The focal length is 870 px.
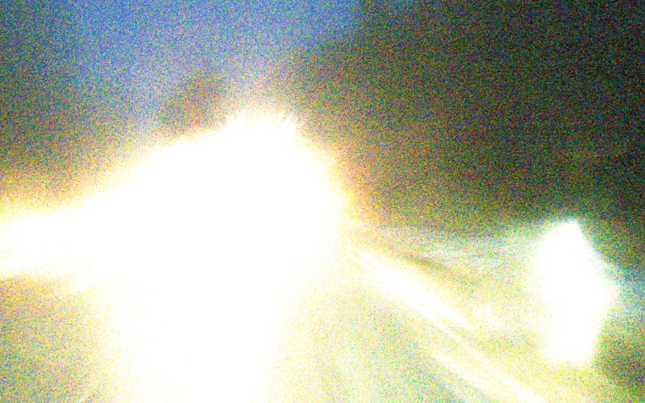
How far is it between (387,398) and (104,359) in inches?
105

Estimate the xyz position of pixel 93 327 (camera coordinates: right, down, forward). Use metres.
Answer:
(-2.40, 1.26, 9.10)

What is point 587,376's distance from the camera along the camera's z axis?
687cm

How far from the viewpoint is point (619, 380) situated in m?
6.40

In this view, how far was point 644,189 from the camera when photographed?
18342 millimetres

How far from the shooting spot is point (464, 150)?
34.8 m

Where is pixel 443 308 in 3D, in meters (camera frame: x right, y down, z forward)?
(1.52, 1.28, 11.09)

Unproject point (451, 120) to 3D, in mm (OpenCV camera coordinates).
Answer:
(5295, -3156, 36138)

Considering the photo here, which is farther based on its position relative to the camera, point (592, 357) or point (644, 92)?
point (644, 92)

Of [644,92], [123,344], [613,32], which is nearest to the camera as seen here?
[123,344]

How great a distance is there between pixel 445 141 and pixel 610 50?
15613 millimetres

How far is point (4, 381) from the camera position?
255 inches

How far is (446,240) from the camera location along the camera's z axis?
75.0 ft

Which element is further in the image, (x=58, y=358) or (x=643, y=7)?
(x=643, y=7)

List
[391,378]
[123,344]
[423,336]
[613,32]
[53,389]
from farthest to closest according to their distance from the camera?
[613,32] → [423,336] → [123,344] → [391,378] → [53,389]

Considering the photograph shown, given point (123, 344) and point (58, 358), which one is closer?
point (58, 358)

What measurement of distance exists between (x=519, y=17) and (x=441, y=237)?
5792 mm

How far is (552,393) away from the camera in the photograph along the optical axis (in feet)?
22.0

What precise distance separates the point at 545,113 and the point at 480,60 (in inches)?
541

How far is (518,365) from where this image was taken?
7686 millimetres

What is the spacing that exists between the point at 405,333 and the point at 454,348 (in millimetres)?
1105

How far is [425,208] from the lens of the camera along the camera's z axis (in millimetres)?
42374

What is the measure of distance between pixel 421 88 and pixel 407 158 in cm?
706
